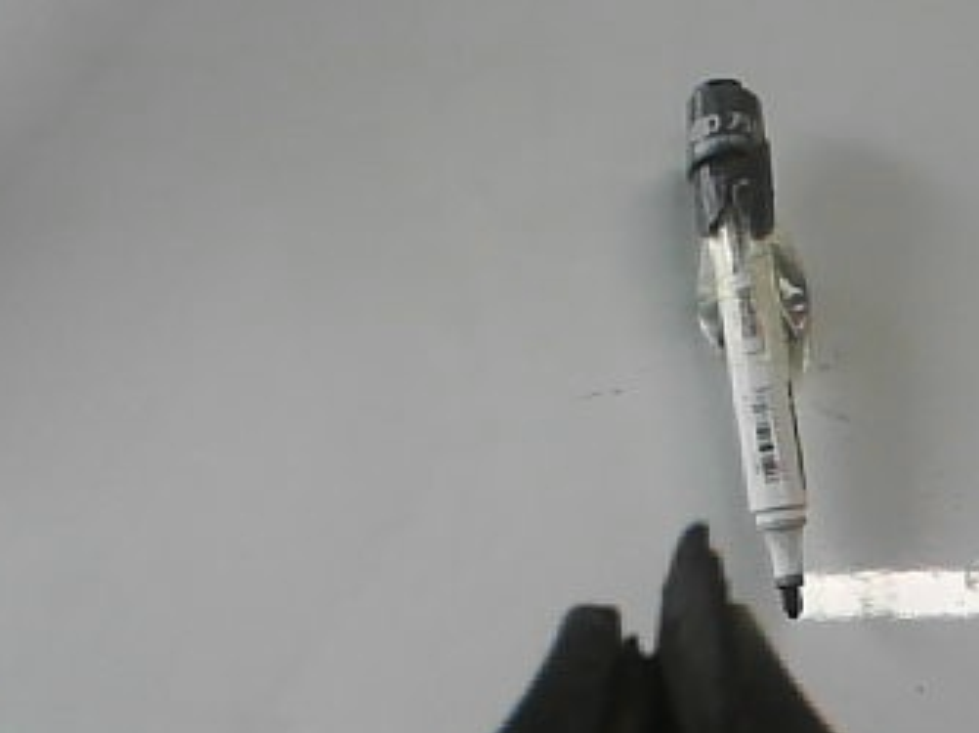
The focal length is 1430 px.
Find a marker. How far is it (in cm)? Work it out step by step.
Pixel: (751, 385)
Edges: (698, 89), (806, 506)
Size in the image = √((806 - 698)² + (506 - 89)²) = 431 px
Actual size ≈ 10.9 cm
Depth = focal length · actual size / size in the image = 1430 · 10.9 / 431 = 36.2 cm
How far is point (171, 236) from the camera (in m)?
0.389
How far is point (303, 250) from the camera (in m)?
0.387
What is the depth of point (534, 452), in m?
0.372
